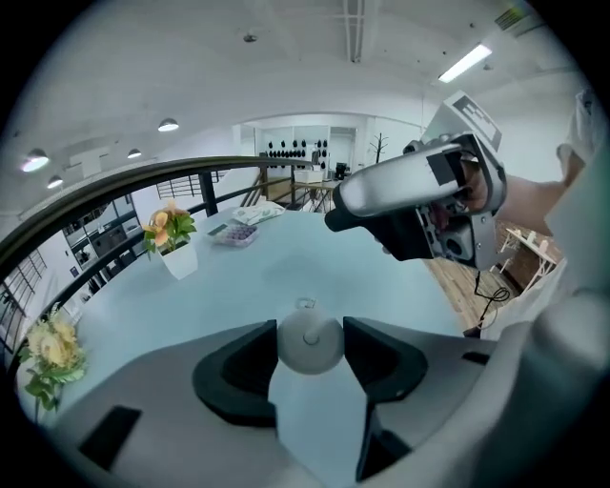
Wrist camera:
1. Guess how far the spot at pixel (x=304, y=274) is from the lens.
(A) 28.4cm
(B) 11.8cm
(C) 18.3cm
A
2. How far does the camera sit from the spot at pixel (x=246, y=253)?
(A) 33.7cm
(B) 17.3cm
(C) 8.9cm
A
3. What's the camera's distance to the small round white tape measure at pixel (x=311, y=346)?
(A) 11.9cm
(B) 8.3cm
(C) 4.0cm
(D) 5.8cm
B
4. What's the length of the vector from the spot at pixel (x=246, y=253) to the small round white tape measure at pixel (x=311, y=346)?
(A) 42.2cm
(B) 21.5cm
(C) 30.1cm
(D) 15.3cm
C
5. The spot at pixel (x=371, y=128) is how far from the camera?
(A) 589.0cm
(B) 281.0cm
B
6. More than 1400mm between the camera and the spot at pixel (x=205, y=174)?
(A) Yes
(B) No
B
